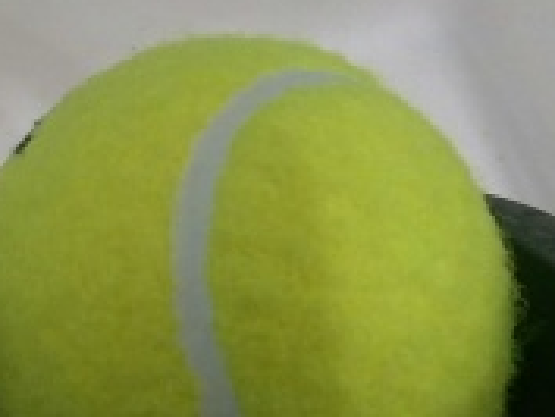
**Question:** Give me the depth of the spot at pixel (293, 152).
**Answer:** approx. 0.072 m

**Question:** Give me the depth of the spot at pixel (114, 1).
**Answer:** approx. 0.234 m

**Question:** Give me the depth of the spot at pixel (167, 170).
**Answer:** approx. 0.069 m

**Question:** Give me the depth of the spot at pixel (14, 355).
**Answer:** approx. 0.070 m

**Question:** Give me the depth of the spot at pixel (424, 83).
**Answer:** approx. 0.292 m

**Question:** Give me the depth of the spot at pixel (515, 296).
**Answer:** approx. 0.093 m

